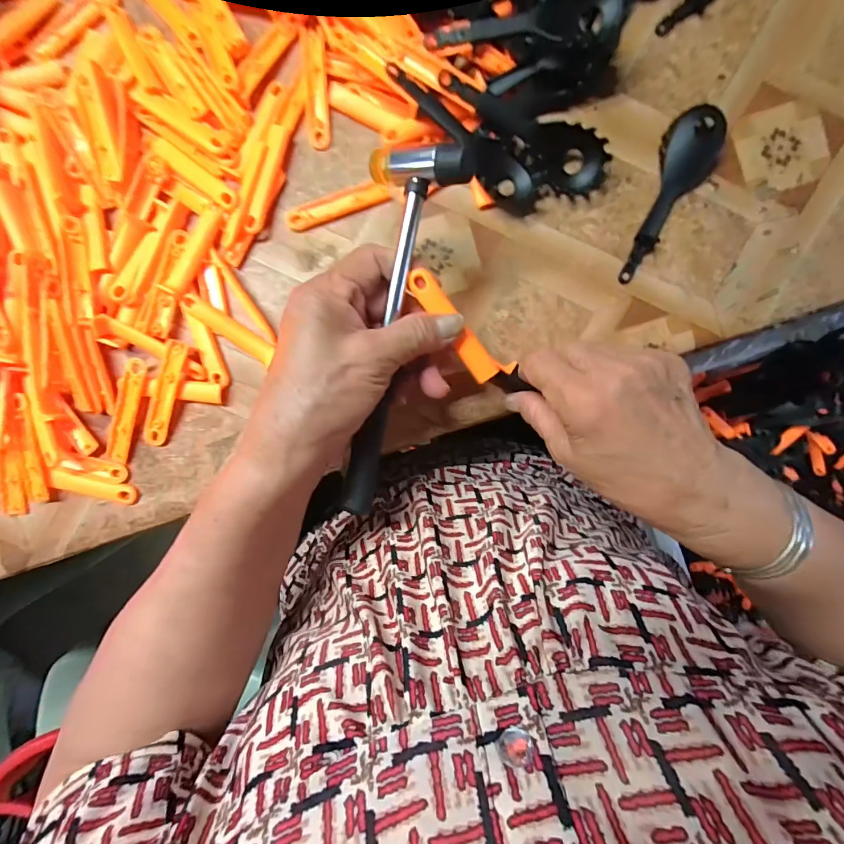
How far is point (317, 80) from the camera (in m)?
0.280
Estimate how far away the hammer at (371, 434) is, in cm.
23.2
